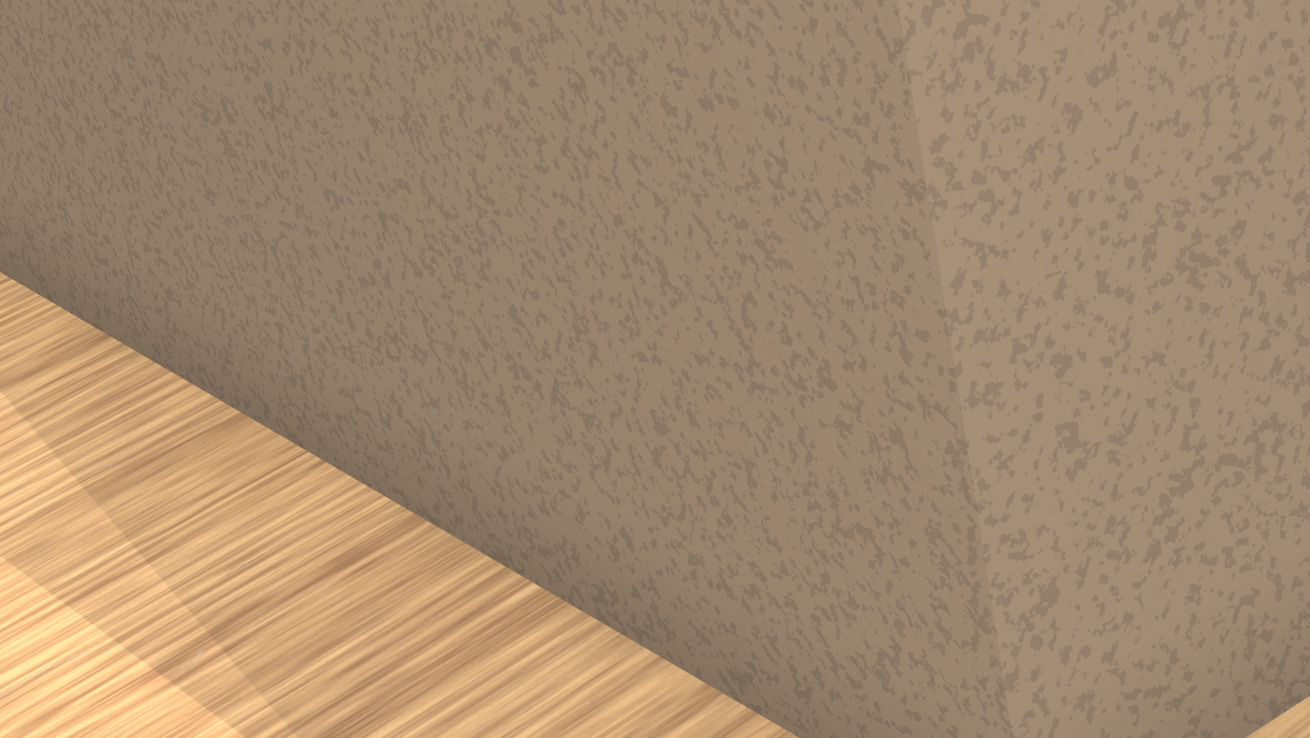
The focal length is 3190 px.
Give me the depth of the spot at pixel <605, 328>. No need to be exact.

64cm.

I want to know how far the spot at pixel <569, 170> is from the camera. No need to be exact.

63cm.

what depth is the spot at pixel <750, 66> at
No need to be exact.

56cm.

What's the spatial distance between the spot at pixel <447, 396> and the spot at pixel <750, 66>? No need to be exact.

18cm.

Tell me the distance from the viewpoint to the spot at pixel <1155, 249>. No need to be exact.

57cm.

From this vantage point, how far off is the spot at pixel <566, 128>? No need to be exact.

62cm.

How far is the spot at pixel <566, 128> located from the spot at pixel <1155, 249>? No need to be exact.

12cm.

